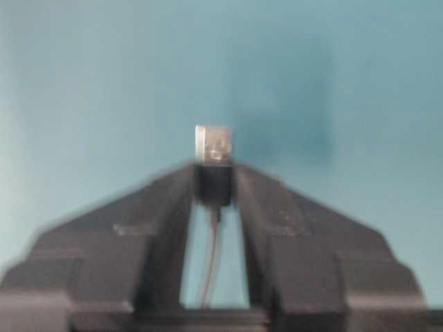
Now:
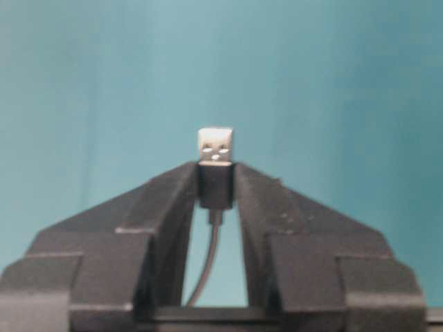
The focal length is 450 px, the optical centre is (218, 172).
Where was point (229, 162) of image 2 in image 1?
moved
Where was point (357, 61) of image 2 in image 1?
out of view
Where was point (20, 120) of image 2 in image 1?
[107, 134]
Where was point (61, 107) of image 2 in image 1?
[158, 114]
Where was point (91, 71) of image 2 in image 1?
[196, 59]
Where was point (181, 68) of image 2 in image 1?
[334, 40]
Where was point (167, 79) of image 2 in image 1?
[312, 60]
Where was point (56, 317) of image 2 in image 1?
on the gripper
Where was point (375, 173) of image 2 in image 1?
out of view
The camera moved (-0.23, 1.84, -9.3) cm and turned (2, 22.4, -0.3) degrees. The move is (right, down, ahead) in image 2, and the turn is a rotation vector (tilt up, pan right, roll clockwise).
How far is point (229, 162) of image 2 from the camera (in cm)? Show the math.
In image 1: it moved, so can't triangulate
Estimated depth: about 15.3 cm
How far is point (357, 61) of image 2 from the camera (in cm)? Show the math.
In image 1: out of view, so can't triangulate
Estimated depth: about 30.3 cm
